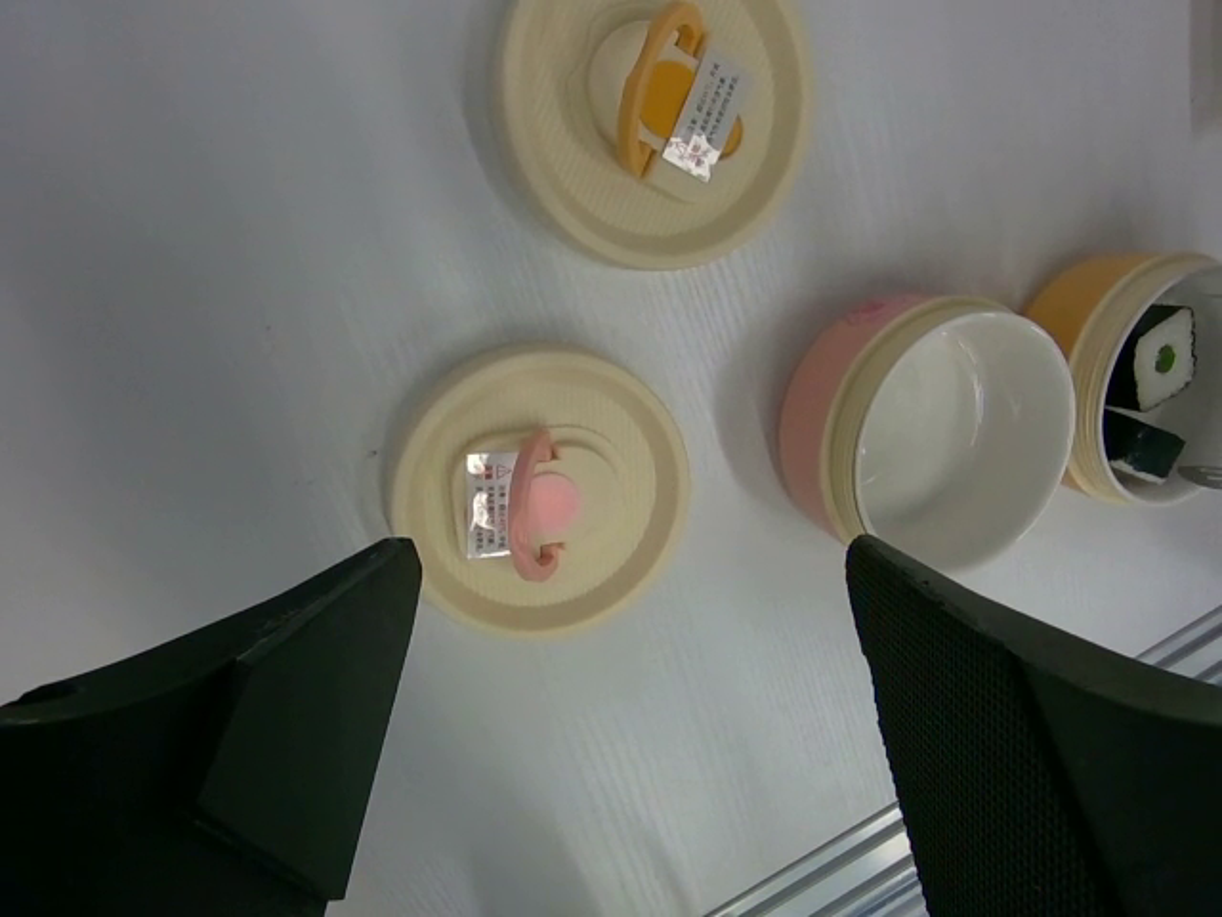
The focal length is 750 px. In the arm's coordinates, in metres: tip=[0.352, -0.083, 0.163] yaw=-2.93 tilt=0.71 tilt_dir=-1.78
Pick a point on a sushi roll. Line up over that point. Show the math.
Sushi roll: at (1156, 363)
Going straight down, the gripper lands at: (510, 432)
Error right in the image: about 0.295 m
Error up in the image: about 0.013 m
Image right, in the arm's axes = (cos(yaw), sin(yaw)) = (cos(-2.93), sin(-2.93)) = (-0.978, -0.210)
Image up, in the arm's axes = (-sin(yaw), cos(yaw)) = (0.210, -0.978)
Move = error right * image right + error up * image up = 0.295 * (-0.978, -0.210) + 0.013 * (0.210, -0.978) = (-0.286, -0.075) m
New position = tip + move = (0.352, -0.083) + (-0.286, -0.075) = (0.066, -0.158) m
Distance to move = sqrt((-0.286)^2 + (-0.075)^2) = 0.296 m
Lined up to begin with (within 0.02 m)? 0.296 >= 0.02, so no
